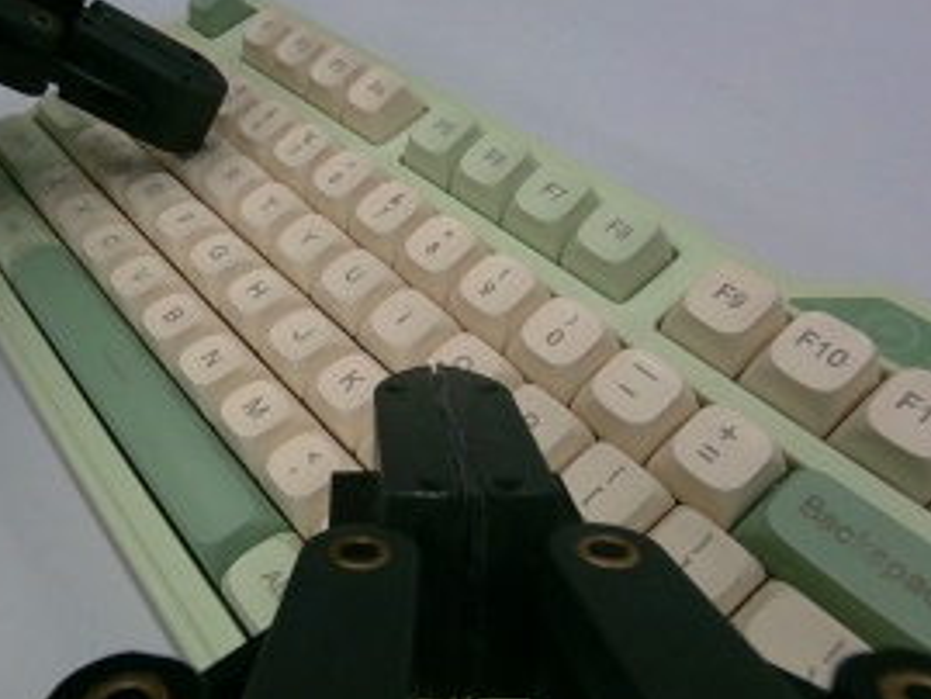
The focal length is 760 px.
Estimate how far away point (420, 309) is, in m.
0.166
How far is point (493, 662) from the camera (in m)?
0.076
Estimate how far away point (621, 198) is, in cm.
17.6
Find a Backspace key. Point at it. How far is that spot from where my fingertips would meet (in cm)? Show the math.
Where the fingertips would meet: pixel (428, 424), depth ~ 11.2 cm
Backspace key: pixel (873, 562), depth ~ 11.5 cm
Forward = object depth - fingertip depth = 11.5 - 11.2 = 0.3 cm
Right of the fingertips ~ 6.9 cm
Down from the fingertips ~ 2.2 cm
Straight-line distance = sqrt(forward**2 + right**2 + down**2) = sqrt(0.3**2 + 6.9**2 + 2.2**2) = 7.2 cm
